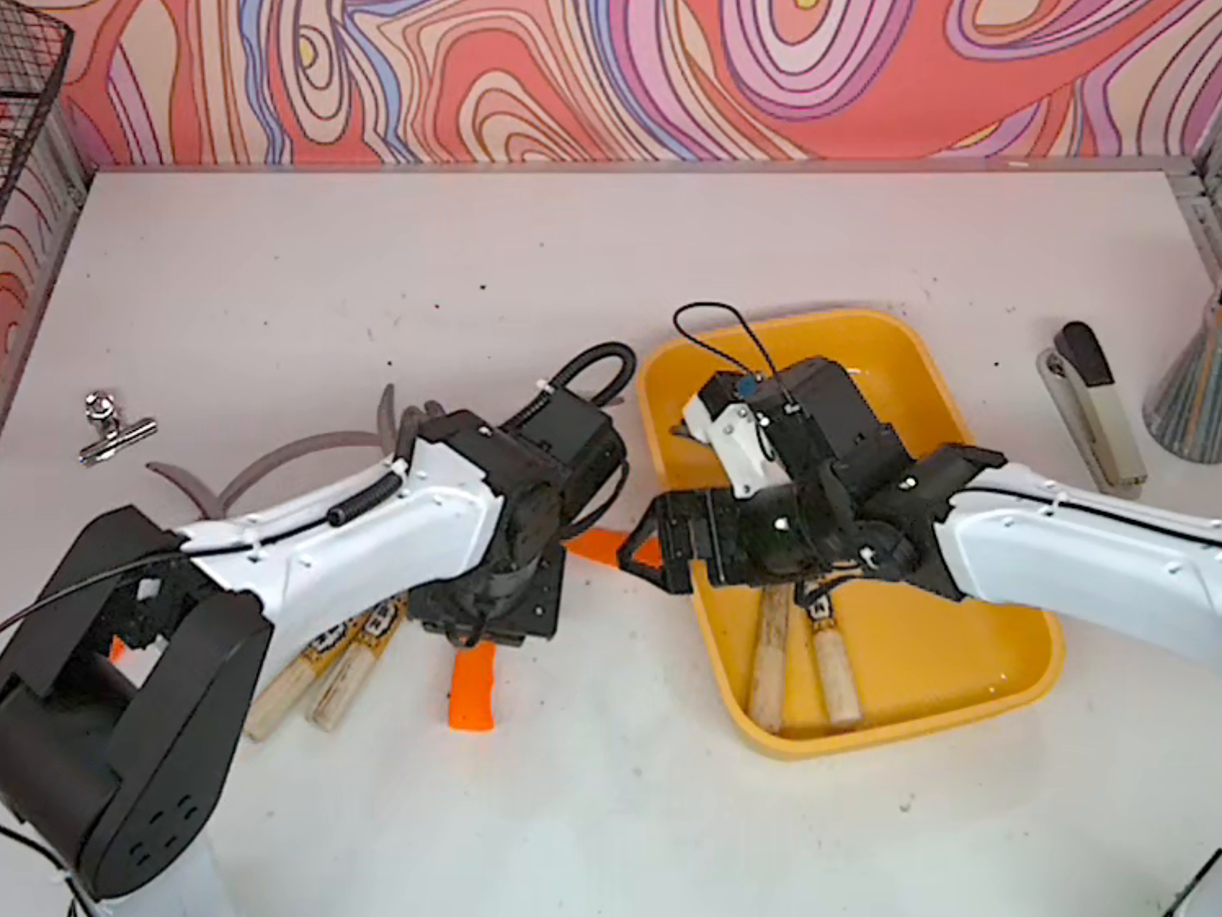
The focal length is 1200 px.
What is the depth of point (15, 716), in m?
0.479
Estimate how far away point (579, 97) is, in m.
1.207
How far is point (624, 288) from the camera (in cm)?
112.7
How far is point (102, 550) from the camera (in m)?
0.486
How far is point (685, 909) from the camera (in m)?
0.799
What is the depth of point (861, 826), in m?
0.827
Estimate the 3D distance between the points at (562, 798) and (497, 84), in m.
0.663
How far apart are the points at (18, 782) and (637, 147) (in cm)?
90.0
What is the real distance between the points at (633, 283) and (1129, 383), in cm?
45.4
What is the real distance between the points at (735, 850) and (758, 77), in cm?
70.4
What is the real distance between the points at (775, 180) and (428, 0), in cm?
40.8
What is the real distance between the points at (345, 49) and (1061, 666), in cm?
81.8
